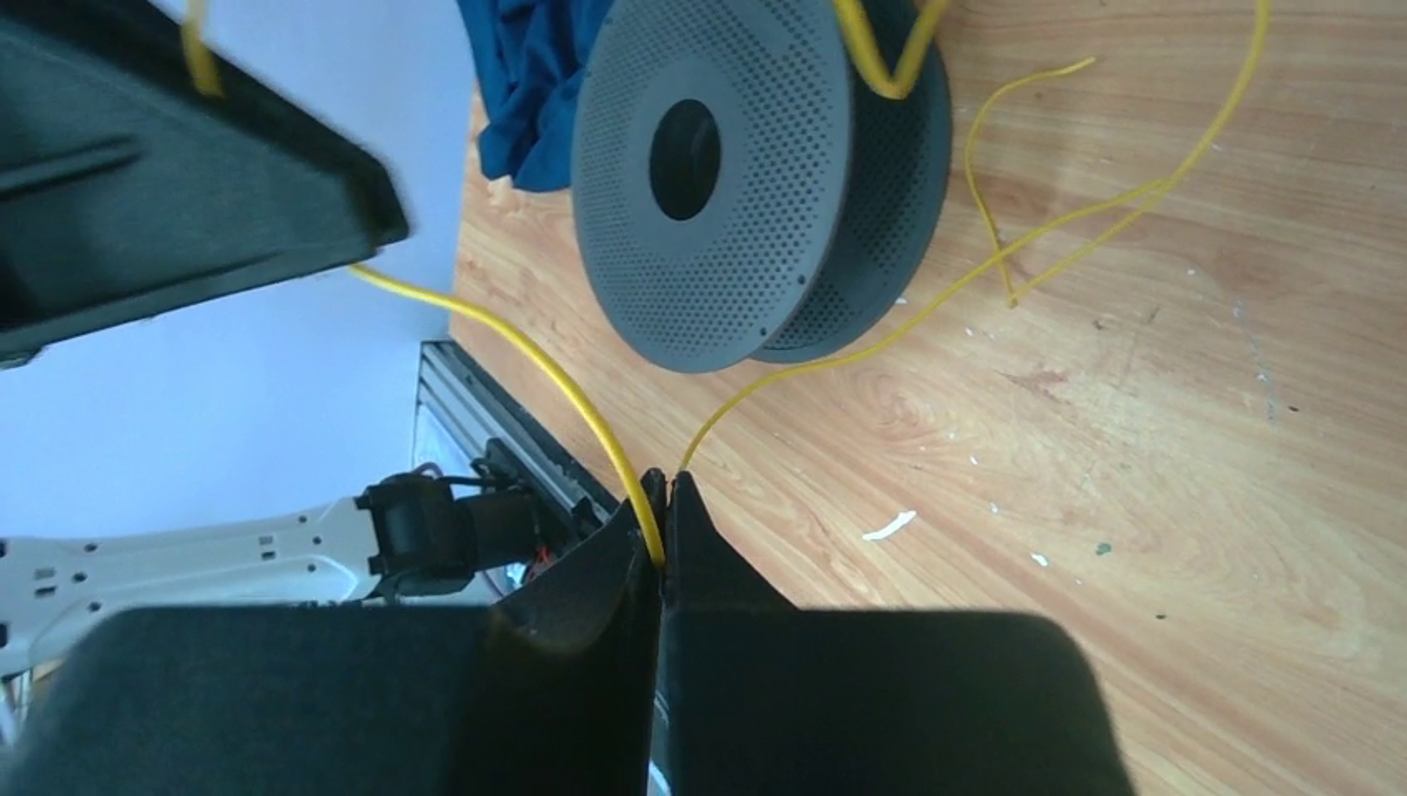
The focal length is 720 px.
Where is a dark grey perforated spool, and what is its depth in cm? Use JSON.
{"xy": [901, 153], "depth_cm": 30.2}
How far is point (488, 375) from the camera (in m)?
0.694
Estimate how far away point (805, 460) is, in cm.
37.8
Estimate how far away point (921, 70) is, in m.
0.296
